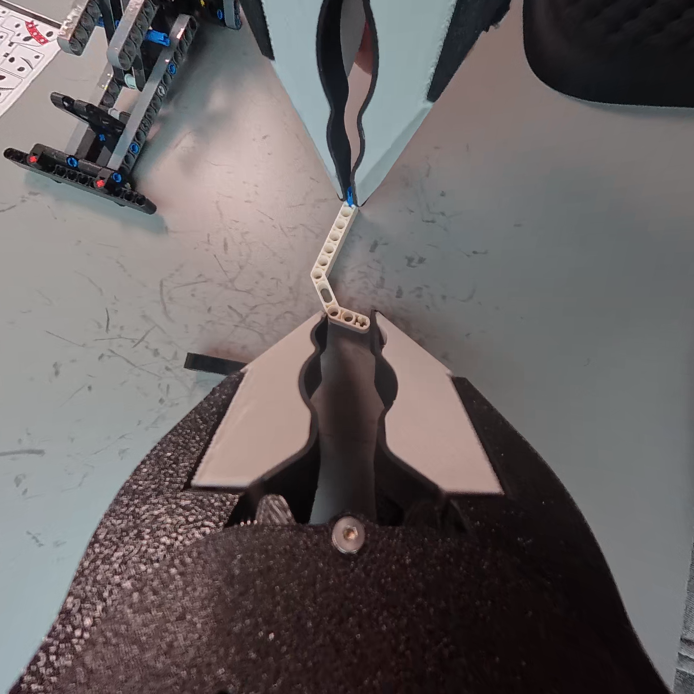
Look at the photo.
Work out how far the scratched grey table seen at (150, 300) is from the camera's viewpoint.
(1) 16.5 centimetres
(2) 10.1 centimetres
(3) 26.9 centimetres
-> 1
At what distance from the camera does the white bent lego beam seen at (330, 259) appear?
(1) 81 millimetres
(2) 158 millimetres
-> 2
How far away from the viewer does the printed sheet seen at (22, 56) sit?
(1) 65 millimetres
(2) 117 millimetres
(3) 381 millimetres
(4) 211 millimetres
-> 4
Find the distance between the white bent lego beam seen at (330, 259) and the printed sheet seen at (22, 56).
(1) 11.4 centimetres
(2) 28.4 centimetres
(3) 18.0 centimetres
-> 2
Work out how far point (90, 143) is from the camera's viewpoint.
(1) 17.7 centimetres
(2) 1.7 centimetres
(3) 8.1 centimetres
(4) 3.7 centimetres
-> 1
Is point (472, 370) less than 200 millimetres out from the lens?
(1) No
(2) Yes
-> 2
